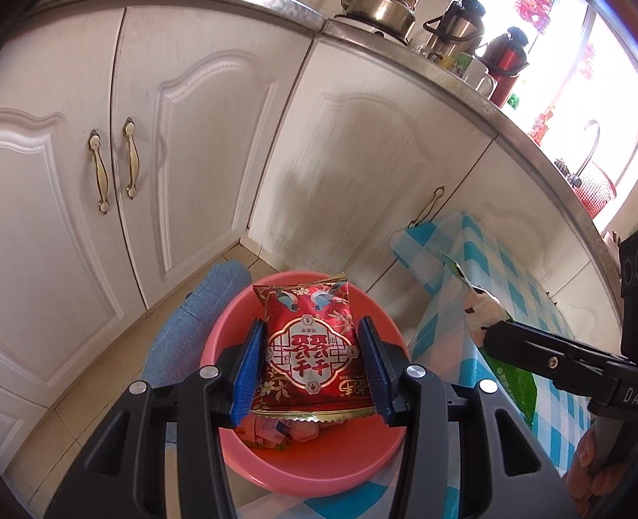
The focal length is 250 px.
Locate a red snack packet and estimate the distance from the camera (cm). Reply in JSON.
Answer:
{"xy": [312, 349], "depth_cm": 10.5}

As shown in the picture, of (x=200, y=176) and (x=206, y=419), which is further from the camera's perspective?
(x=200, y=176)

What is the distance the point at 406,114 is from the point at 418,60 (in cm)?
12.0

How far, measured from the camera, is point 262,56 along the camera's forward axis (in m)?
0.329

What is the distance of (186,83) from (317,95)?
0.305 metres

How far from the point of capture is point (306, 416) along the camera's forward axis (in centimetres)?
8.8

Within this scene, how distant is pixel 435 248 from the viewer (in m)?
0.490

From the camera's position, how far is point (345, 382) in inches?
3.84

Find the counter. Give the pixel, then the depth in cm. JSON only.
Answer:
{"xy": [425, 60], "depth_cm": 31.7}

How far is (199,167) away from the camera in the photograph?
0.411 meters

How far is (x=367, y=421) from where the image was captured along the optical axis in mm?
253

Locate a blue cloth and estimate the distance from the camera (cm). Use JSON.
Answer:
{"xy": [202, 316], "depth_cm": 22.1}

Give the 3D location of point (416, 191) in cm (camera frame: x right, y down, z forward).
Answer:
(20.8, -14.5, 49.6)

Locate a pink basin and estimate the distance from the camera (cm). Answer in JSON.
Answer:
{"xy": [316, 468], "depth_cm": 18.5}

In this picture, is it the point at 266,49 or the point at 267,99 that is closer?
the point at 266,49

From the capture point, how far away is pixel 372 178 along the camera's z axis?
1.721 ft

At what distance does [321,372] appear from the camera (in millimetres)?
99

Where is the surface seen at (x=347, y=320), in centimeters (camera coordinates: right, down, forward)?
(1.4, 2.9, 11.9)

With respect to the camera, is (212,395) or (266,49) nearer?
(212,395)

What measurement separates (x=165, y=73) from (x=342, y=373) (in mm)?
371

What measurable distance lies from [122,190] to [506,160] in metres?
0.670
